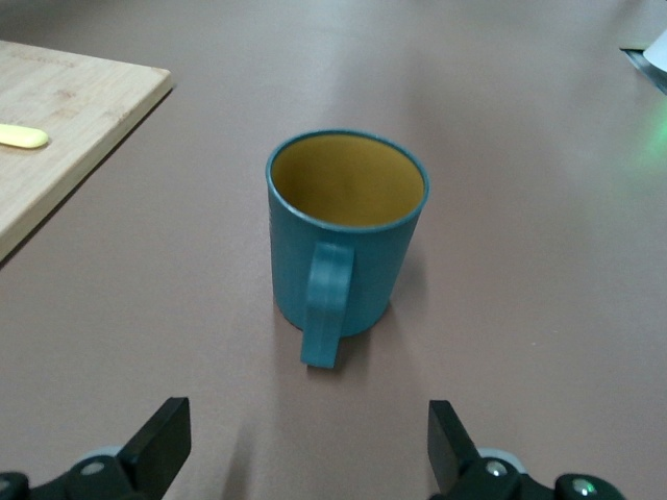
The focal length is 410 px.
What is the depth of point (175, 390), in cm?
20.8
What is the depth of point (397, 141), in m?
0.40
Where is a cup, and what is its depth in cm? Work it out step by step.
Pixel: (348, 192)
Edges: (344, 131), (357, 333)
Span in the image = √((357 − 344)² + (333 − 131)²) = 202 px
Physical span ≈ 11.5 cm
Depth = focal length × physical span / span in the image = 410 × 11.5 / 202 = 23.3 cm
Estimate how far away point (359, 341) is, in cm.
23.9
